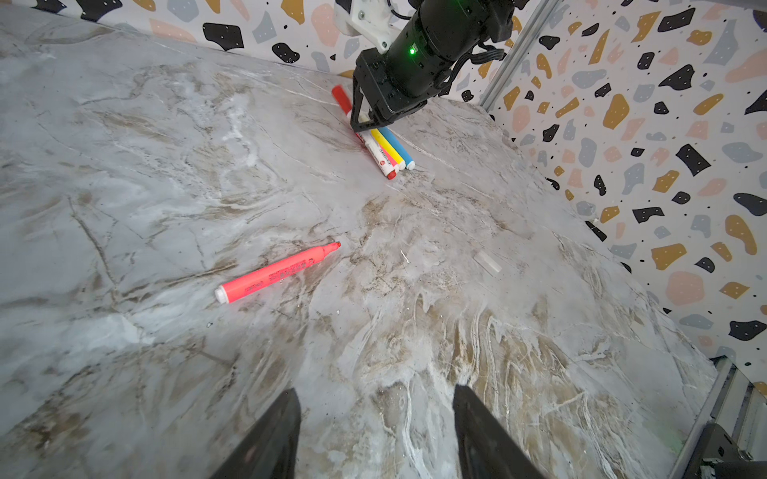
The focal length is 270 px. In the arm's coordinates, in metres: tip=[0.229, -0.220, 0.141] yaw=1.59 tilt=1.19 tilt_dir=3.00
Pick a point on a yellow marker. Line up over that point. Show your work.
Yellow marker: pixel (384, 143)
Going straight down, the gripper lands at: (305, 451)
Error right in the picture: about 0.059 m
Error up in the picture: about 0.373 m
Picture right, in the arm's axes = (cos(yaw), sin(yaw)) = (cos(1.59), sin(1.59)) = (-0.019, 1.000)
Picture up, in the arm's axes = (-sin(yaw), cos(yaw)) = (-1.000, -0.019)
Move = error right * picture right + error up * picture up = 0.059 * (-0.019, 1.000) + 0.373 * (-1.000, -0.019) = (-0.374, 0.052) m
Goal = tip + move = (0.229, -0.220) + (-0.374, 0.052) = (-0.145, -0.168) m
Distance to move = sqrt((-0.374)^2 + 0.052^2) = 0.378 m
Lined up to begin with (within 0.02 m)? 0.378 >= 0.02, so no
